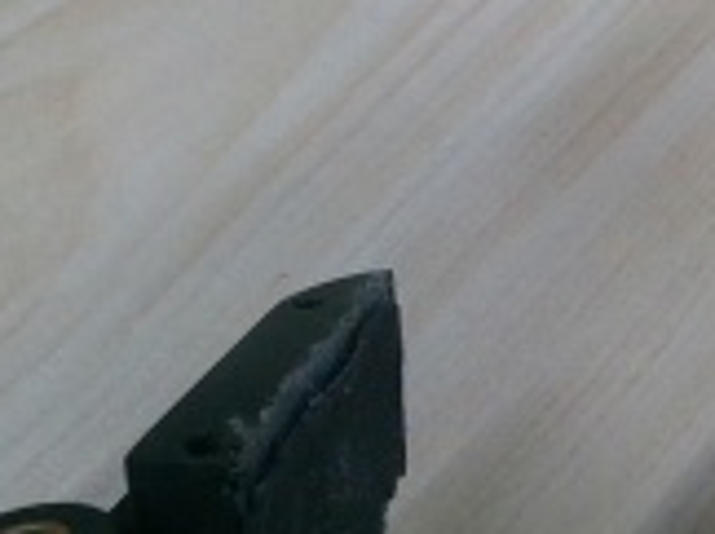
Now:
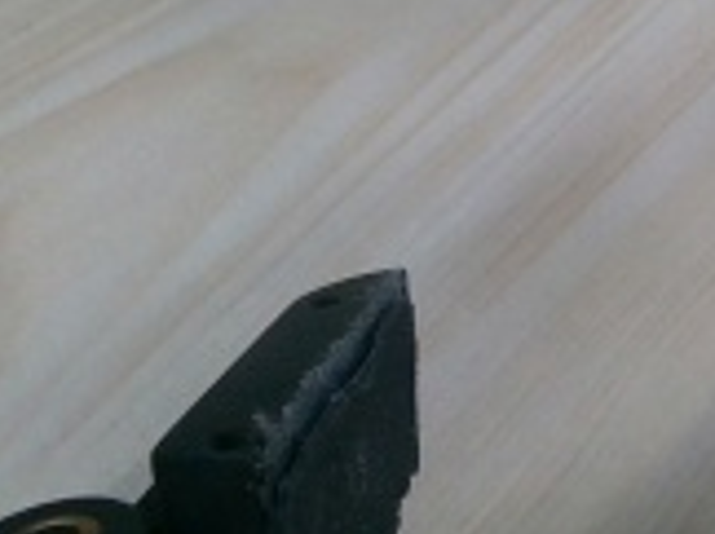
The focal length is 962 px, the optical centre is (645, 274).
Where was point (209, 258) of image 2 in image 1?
[283, 127]
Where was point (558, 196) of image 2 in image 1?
[645, 63]
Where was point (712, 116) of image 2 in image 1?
out of view
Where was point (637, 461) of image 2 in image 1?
out of view
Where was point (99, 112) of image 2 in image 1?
out of view
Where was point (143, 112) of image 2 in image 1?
out of view
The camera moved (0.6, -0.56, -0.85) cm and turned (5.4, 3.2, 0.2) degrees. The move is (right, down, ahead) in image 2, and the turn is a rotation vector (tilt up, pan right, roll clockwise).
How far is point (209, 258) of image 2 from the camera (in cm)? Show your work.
In image 1: (283, 127)
Lens distortion: small
Corrected for the turn = (283, 127) rotated by (-5.4, -3.2, -0.2) degrees = (224, 218)
Shift in y = 218 - 258 = -40 px
Pixels from centre = 218 - 274 = -56 px
Depth = (focal length · move down - pixels from centre · move ahead) / shift = (962 · (-0.56) - (-56) · (-0.85)) / (-40) = (-538.72 - 47.6) / (-40) = -586.32 / (-40) = 14.7 cm
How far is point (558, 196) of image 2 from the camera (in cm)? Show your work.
In image 1: (645, 63)
Lens distortion: small
Corrected for the turn = (645, 63) rotated by (-5.4, -3.2, -0.2) degrees = (591, 156)
Shift in y = 156 - 196 = -40 px
Pixels from centre = 156 - 274 = -118 px
Depth = (focal length · move down - pixels from centre · move ahead) / shift = (962 · (-0.56) - (-118) · (-0.85)) / (-40) = (-538.72 - 100.3) / (-40) = -639.02 / (-40) = 16.0 cm
